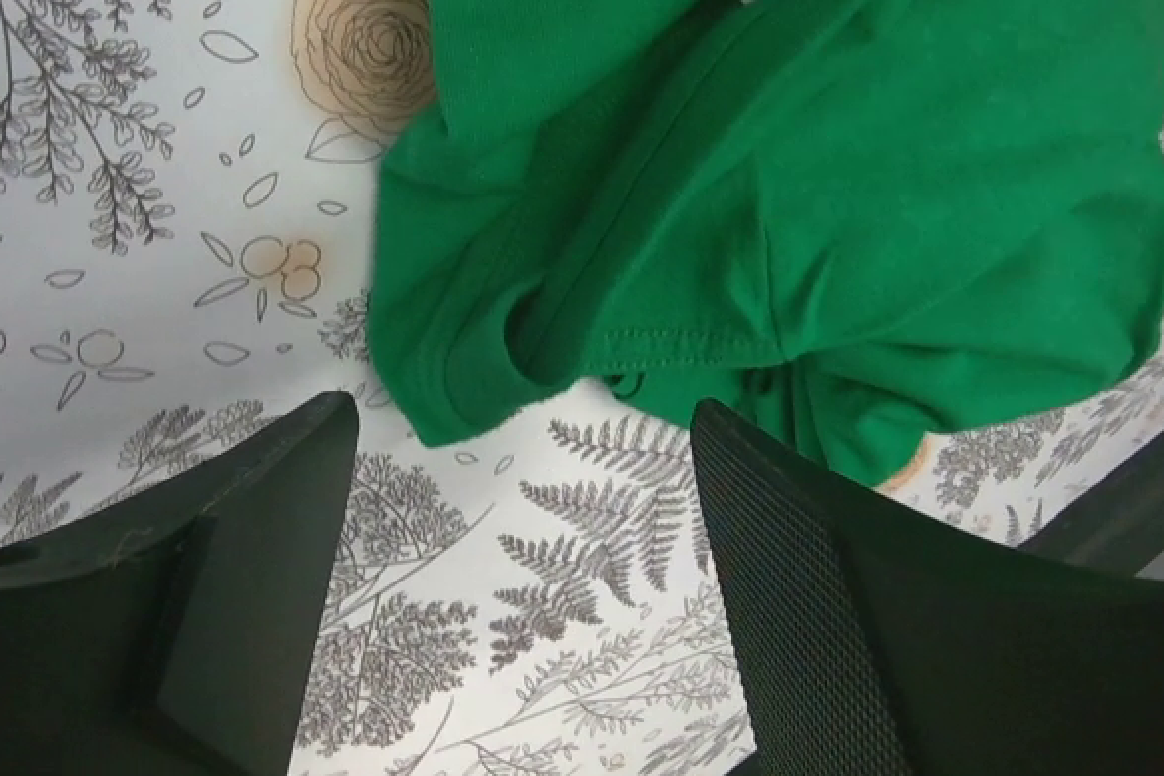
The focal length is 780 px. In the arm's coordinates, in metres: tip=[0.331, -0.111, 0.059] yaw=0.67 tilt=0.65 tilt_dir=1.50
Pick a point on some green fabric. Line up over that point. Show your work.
Green fabric: pixel (856, 206)
Where the gripper would land: (515, 411)
Gap right in the picture ≈ 0.080 m
Gap up in the picture ≈ 0.031 m
Picture right, in the arm's axes = (cos(yaw), sin(yaw)) = (cos(0.67), sin(0.67)) = (0.784, 0.621)
Picture up, in the arm's axes = (-sin(yaw), cos(yaw)) = (-0.621, 0.784)
Move = gap right · picture right + gap up · picture up = 0.080 · (0.784, 0.621) + 0.031 · (-0.621, 0.784) = (0.043, 0.074) m
New position = tip + move = (0.331, -0.111) + (0.043, 0.074) = (0.374, -0.037) m
Length of the move = √(0.043² + 0.074²) = 0.086 m
Already lined up (within 0.02 m)? 0.086 ≥ 0.02, so no
